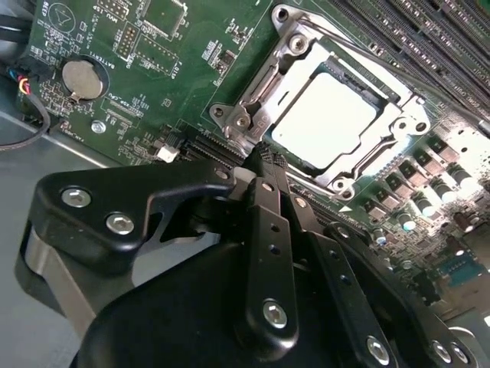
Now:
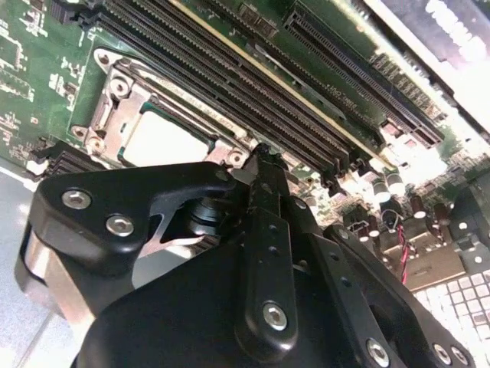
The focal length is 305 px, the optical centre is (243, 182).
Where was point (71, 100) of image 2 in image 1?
[222, 72]
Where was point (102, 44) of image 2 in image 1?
[283, 0]
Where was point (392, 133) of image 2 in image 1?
out of view
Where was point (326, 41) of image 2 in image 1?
out of view
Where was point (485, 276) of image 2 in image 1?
out of view
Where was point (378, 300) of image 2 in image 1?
on the gripper
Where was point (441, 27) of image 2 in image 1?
out of view
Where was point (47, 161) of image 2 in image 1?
[178, 148]
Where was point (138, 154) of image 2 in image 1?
[292, 130]
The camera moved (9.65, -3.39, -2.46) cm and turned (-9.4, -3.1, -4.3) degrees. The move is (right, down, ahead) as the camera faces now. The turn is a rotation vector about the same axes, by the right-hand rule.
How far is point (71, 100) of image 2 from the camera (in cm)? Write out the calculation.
Match in image 1: (222, 72)
Lens distortion: small
Without the rotation = (222, 72) rotated by (9.4, 3.1, 4.3) degrees = (248, 11)
Shift in x = 248 - 71 = 177 px
Pixels from centre = 248 - 243 = 5 px
Depth = (focal length * move right - pixels from centre * move ahead) / shift = (305 * 9.65 - 5 * (-2.46)) / 177 = (2943.25 - (-12.3)) / 177 = 2955.55 / 177 = 16.7 cm
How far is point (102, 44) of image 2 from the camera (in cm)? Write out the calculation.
Match in image 1: (283, 0)
Lens distortion: small
Without the rotation = (283, 0) rotated by (9.4, 3.1, 4.3) degrees = (324, -74)
Shift in x = 324 - 102 = 222 px
Pixels from centre = 324 - 243 = 81 px
Depth = (focal length * move right - pixels from centre * move ahead) / shift = (305 * 9.65 - 81 * (-2.46)) / 222 = (2943.25 - (-199.26)) / 222 = 3142.51 / 222 = 14.2 cm
